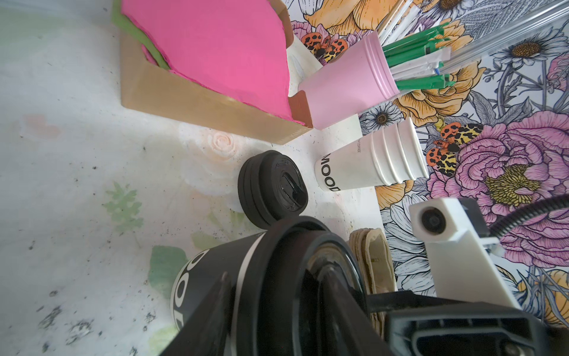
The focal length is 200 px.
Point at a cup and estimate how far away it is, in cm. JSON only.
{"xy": [384, 158], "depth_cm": 28.7}
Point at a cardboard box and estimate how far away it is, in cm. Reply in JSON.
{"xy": [158, 93], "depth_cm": 14.9}
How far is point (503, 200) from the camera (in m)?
0.517
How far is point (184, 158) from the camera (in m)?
0.184
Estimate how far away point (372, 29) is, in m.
0.512
